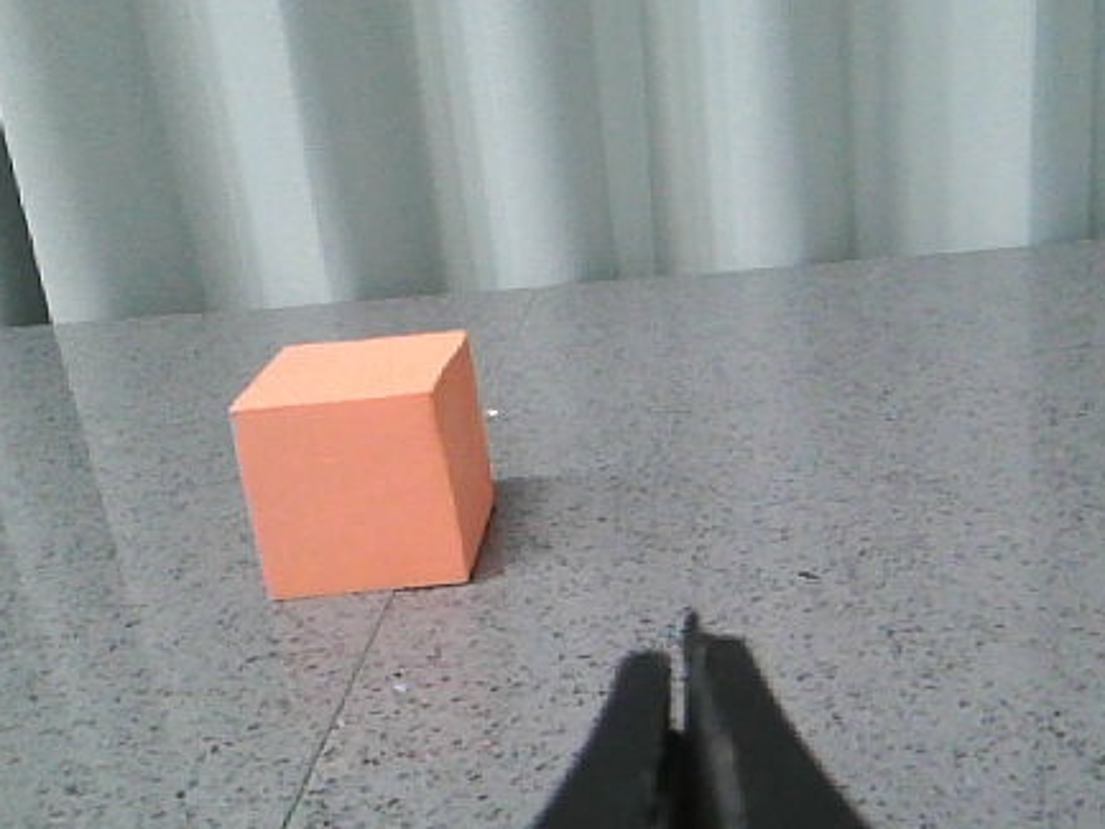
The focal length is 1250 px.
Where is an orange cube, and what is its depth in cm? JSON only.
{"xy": [368, 462], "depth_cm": 36.7}
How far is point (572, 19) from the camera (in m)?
0.678
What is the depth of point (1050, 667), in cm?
30.9
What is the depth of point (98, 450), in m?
0.516
